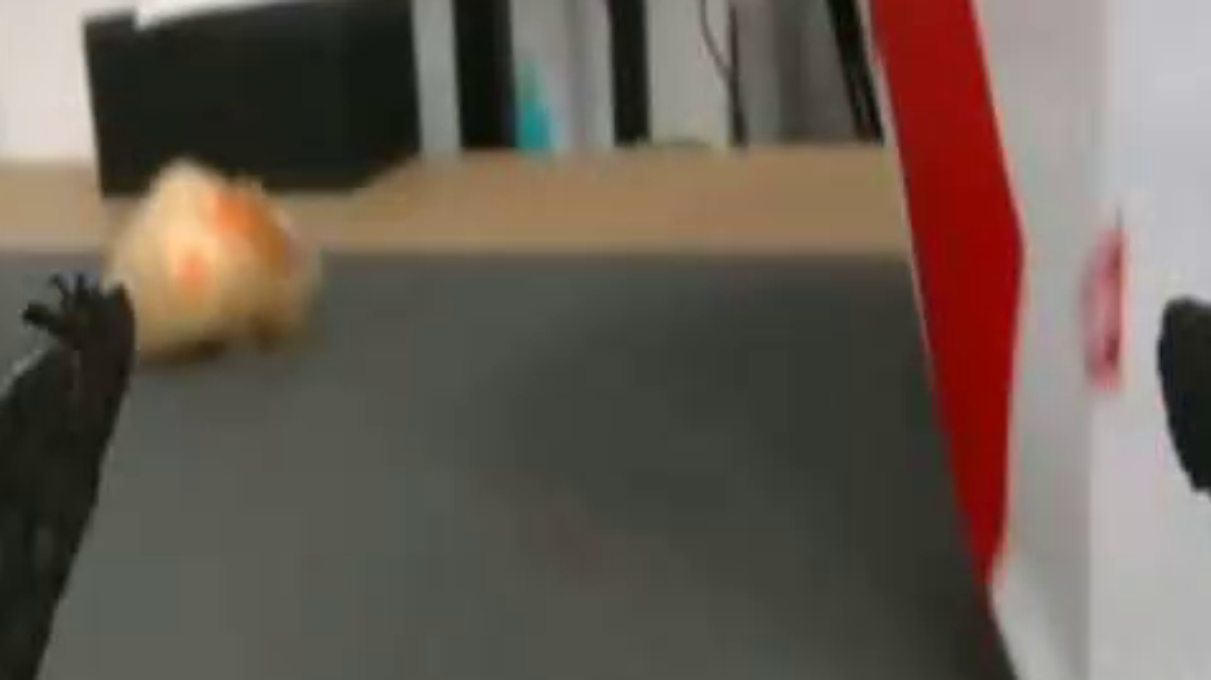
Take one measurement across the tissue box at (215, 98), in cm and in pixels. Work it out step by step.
Physical size ≈ 22.5 cm
Endpoints: (92, 108), (414, 83)
Apparent size = √((414 − 92)² + (108 − 83)²) = 323 px
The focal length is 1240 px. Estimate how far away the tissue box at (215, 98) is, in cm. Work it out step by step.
Depth = focal length × physical size ÷ apparent size = 1240 × 22.5 ÷ 323 = 86.4 cm
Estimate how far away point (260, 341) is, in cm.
55.0
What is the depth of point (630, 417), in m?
0.454
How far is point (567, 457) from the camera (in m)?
0.428
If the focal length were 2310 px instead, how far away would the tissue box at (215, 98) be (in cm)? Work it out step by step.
Depth = focal length × physical size ÷ apparent size = 2310 × 22.5 ÷ 323 = 160.9 cm
